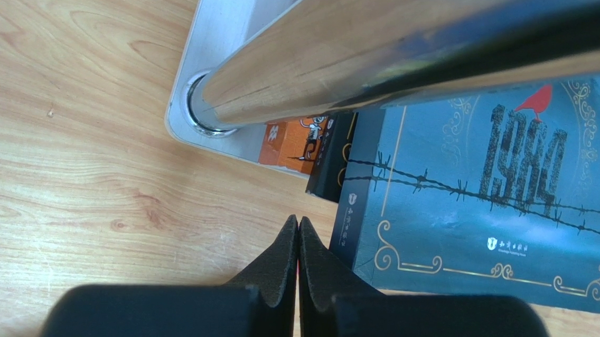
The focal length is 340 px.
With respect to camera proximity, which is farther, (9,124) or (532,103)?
(9,124)

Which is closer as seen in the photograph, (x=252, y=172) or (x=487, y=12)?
(x=487, y=12)

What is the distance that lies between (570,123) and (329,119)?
0.367ft

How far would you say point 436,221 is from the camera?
5.02 inches

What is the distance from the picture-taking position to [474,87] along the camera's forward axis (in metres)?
0.05

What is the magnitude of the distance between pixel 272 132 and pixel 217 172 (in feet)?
0.30

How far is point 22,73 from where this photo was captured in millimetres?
176

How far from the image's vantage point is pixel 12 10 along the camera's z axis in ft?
0.57

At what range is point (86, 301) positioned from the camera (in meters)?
0.03

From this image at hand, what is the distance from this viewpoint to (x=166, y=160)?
8.29 inches

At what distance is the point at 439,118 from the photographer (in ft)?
0.41

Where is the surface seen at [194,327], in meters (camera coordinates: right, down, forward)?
(-0.010, 0.014, 0.030)

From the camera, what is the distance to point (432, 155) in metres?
0.13

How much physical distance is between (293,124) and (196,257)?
13.2 cm

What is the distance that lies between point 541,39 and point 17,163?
0.22m

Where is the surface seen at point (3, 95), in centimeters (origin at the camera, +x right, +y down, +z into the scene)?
(-15.1, -3.7, 17.3)

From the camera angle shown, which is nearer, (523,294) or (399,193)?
(399,193)

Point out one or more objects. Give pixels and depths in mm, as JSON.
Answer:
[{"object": "dark blue-grey book", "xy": [480, 190], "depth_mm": 135}, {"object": "black book", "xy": [329, 162], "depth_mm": 129}, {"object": "orange book", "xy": [293, 138], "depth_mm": 135}]
